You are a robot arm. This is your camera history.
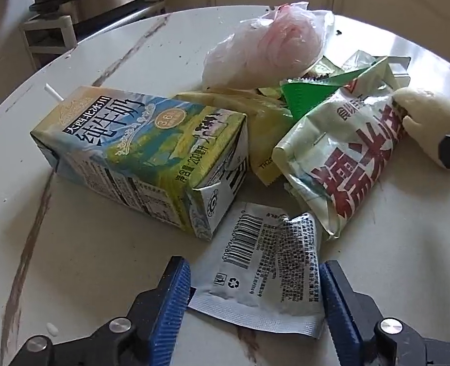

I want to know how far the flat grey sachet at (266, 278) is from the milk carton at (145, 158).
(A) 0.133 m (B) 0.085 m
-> B
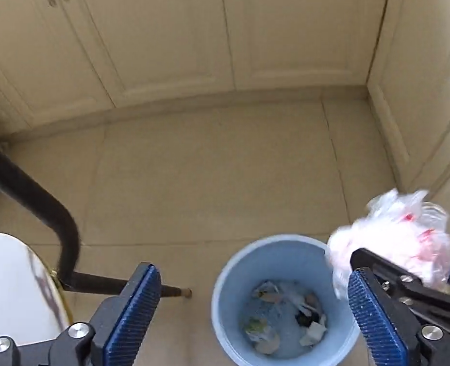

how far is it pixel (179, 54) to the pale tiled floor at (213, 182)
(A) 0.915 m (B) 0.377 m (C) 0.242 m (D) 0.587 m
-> B
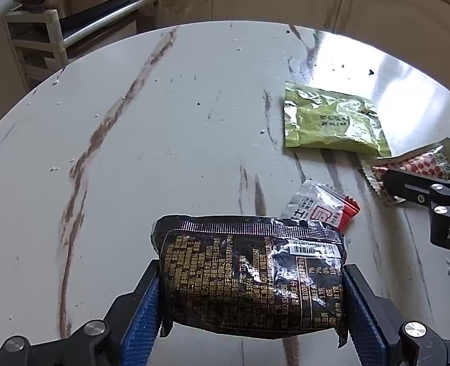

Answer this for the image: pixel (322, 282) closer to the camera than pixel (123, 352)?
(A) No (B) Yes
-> A
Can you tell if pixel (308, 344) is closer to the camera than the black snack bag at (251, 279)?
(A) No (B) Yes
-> A
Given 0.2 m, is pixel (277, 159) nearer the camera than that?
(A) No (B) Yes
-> A
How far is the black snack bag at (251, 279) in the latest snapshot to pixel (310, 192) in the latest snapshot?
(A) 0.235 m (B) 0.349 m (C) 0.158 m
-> C
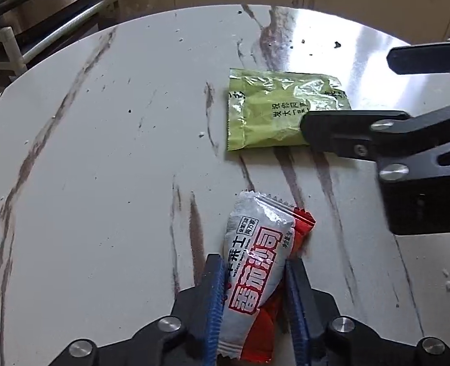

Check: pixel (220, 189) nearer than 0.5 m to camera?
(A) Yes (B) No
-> A
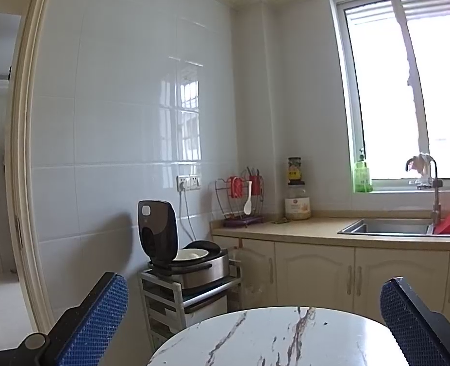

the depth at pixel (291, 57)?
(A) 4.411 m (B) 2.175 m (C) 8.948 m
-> B
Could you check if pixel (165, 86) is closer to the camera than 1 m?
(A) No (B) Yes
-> A
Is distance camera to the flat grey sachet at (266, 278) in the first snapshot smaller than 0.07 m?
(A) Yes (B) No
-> B
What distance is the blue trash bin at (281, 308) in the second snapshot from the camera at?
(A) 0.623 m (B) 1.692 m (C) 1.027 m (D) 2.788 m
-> A
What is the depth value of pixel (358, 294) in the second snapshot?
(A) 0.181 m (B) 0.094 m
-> B
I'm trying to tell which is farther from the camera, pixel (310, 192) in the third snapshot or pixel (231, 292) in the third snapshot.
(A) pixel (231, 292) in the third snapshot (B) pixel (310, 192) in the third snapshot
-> B
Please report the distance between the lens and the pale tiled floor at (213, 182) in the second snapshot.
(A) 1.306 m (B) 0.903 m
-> B
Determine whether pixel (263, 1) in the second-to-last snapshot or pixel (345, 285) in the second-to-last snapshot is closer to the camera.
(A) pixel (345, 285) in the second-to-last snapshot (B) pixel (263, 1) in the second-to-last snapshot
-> A
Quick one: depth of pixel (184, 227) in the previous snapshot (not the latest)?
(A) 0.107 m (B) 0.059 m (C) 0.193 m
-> C
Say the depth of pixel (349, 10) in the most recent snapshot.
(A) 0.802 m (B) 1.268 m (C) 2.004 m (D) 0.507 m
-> C
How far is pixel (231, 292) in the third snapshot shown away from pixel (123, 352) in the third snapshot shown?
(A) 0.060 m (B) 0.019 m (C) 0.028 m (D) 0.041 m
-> D
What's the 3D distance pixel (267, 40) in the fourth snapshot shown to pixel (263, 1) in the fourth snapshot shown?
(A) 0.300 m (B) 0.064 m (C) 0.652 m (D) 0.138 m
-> C
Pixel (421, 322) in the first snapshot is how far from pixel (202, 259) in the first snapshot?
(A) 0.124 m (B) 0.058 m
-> A
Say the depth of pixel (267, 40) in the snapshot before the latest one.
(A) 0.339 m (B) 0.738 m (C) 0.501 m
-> A
